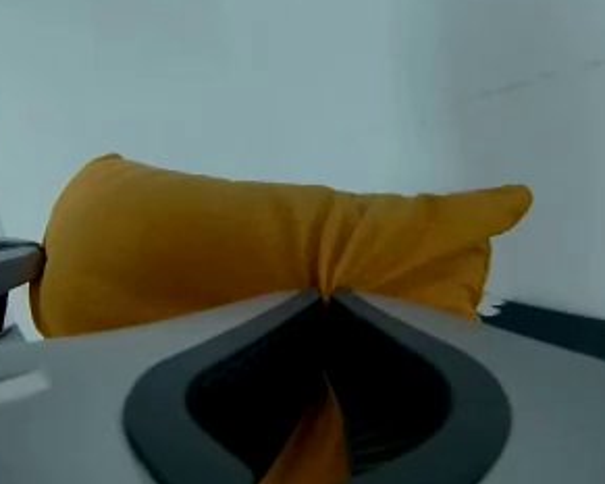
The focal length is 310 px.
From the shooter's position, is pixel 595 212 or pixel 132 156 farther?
pixel 132 156

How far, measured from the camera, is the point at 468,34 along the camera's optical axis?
270mm

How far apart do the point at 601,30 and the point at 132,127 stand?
134.8 centimetres

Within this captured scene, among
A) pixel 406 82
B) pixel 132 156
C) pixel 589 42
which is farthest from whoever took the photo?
pixel 132 156

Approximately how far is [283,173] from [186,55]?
2.379 feet

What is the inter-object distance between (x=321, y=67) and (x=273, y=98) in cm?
24.9

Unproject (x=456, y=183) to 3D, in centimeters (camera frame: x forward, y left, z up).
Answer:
(40.9, -21.8, 7.4)

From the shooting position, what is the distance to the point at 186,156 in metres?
1.20

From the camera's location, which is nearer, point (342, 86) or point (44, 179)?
point (342, 86)

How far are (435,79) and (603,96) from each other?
0.21m

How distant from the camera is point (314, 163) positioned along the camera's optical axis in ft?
2.40

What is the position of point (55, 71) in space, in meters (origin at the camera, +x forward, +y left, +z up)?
(0.933, 0.986, 0.578)

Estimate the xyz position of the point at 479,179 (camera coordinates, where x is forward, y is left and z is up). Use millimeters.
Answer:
(371, -233, 72)

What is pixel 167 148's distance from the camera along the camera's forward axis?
1.16 metres

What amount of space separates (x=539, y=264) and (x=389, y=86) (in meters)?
0.33

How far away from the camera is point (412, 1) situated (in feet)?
0.99

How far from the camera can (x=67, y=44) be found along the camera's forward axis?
36.30 inches

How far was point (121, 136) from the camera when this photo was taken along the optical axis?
1089 millimetres

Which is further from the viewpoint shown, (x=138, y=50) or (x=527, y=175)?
(x=138, y=50)

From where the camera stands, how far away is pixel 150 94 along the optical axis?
1.09 meters

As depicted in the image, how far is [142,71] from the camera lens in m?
1.06

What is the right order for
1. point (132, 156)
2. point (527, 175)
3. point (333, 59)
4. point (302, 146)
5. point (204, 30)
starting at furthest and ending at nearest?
1. point (132, 156)
2. point (204, 30)
3. point (302, 146)
4. point (333, 59)
5. point (527, 175)

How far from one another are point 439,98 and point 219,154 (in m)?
1.05
